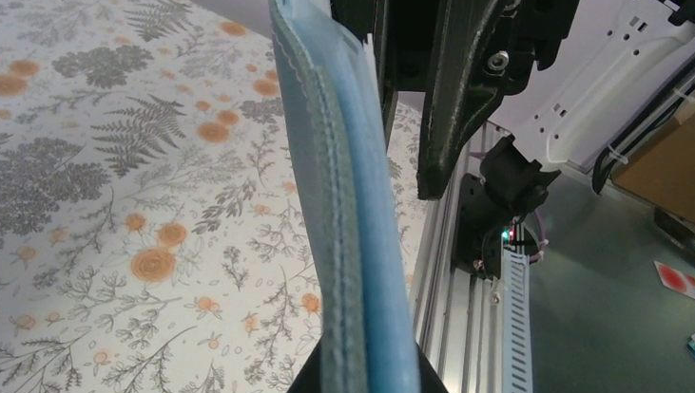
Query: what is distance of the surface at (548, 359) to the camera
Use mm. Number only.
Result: 489
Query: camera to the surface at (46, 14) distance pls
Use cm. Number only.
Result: 60.8
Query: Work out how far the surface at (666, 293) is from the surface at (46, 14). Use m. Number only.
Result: 1.055
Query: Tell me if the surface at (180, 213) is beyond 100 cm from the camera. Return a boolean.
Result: False
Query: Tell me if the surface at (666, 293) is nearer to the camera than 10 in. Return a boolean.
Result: False
